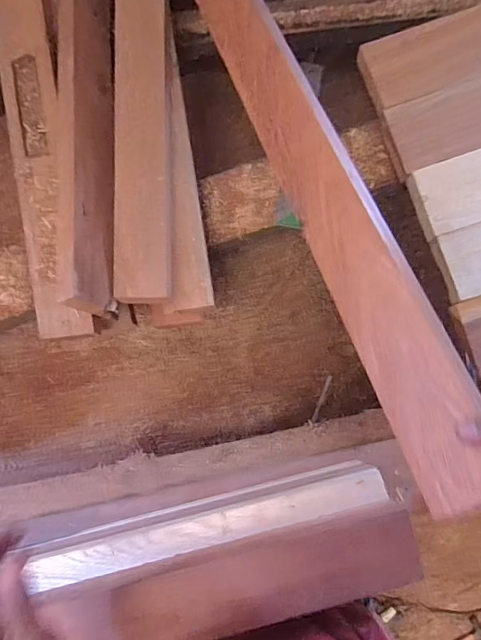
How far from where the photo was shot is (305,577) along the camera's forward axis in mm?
423

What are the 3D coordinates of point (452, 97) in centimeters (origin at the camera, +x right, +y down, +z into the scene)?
(34.2, -35.4, 69.2)

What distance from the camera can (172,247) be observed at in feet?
2.158

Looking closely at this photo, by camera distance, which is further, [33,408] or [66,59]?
[33,408]

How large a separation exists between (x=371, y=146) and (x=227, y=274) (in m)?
0.380

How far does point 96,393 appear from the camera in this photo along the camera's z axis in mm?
958

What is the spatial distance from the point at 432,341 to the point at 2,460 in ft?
3.217

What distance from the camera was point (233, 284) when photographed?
95.5 centimetres

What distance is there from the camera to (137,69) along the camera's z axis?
0.699 meters

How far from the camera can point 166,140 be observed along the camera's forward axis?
2.227ft

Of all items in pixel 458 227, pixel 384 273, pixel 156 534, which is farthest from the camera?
pixel 458 227

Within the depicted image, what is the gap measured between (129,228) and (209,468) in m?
0.410

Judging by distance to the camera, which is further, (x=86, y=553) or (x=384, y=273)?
(x=86, y=553)

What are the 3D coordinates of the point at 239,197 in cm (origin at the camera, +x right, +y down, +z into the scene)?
(0.2, -20.3, 74.2)

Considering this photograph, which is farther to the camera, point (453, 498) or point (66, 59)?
point (66, 59)

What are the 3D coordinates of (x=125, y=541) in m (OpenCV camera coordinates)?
(-0.136, 0.267, 0.497)

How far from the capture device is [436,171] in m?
0.654

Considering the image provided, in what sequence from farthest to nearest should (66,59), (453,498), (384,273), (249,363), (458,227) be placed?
(249,363)
(66,59)
(458,227)
(384,273)
(453,498)

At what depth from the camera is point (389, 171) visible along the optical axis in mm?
729

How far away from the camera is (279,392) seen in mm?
956

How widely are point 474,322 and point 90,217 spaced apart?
58.4cm

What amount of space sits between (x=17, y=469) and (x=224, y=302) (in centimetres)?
59.3

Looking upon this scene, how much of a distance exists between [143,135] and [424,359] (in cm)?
53.5
